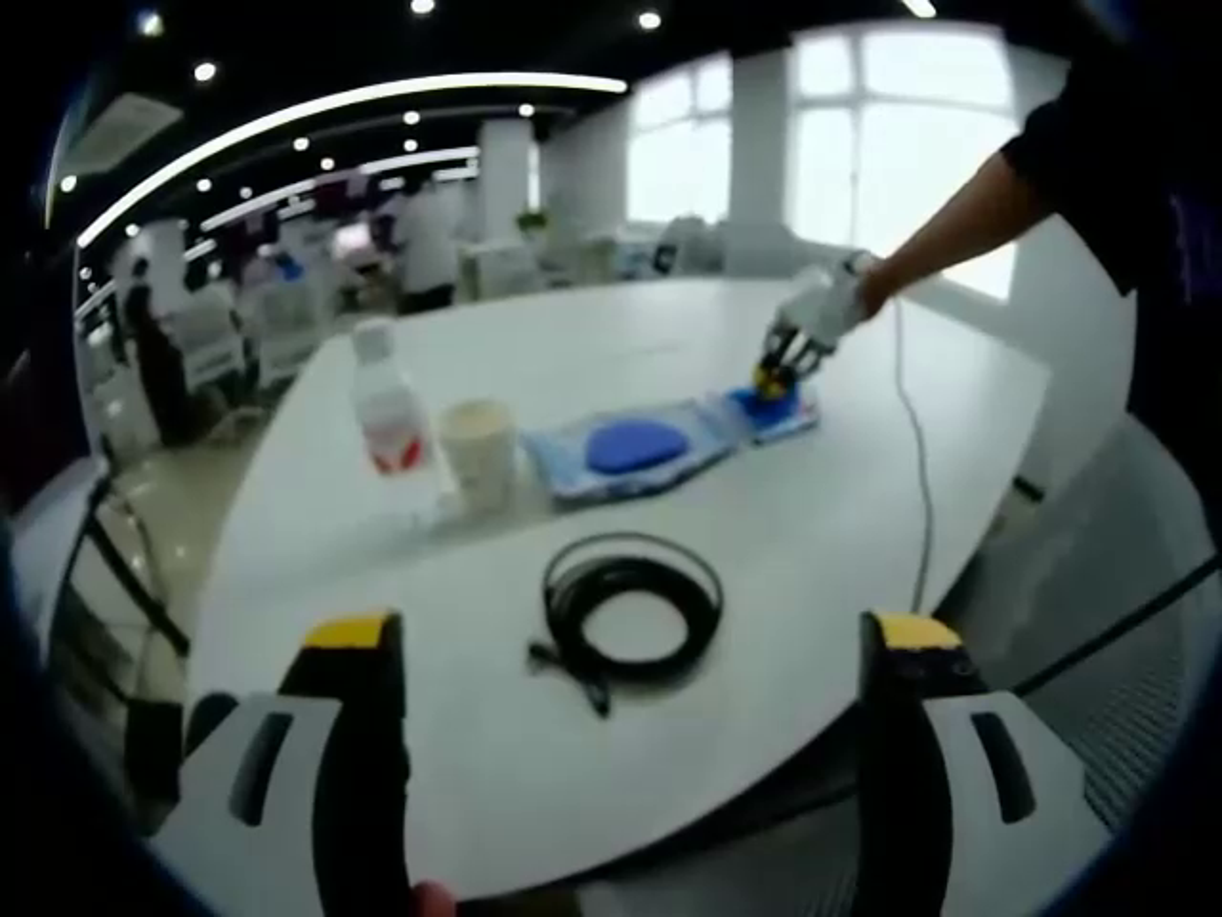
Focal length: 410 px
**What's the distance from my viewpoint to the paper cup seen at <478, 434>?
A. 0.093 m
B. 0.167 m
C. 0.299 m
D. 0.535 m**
C.

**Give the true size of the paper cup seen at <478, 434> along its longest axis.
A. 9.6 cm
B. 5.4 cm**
A.

